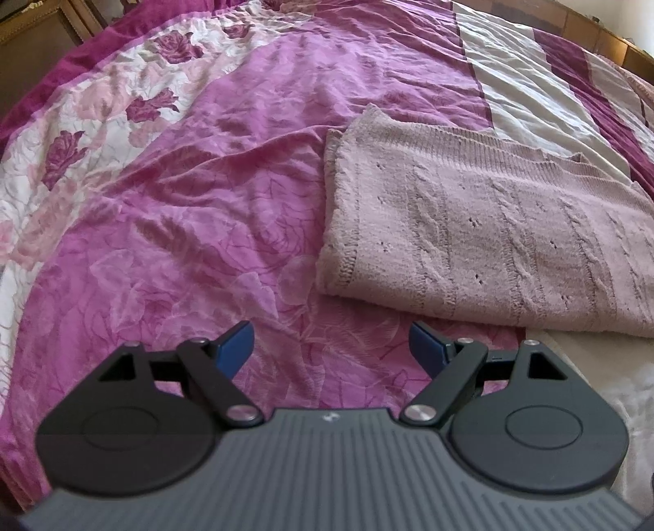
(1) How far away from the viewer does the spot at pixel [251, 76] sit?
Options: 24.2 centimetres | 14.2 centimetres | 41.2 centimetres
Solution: 41.2 centimetres
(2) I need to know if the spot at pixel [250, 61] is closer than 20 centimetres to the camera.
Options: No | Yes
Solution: No
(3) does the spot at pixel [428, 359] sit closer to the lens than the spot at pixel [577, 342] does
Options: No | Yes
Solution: Yes
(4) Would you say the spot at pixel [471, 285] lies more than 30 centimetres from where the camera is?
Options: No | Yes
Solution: No
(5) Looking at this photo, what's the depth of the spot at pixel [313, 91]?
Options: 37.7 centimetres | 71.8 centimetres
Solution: 37.7 centimetres
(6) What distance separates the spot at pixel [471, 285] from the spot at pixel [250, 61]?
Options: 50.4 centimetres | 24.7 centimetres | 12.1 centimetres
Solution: 50.4 centimetres
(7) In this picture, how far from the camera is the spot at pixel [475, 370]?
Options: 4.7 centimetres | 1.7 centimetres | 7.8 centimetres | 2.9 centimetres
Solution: 7.8 centimetres
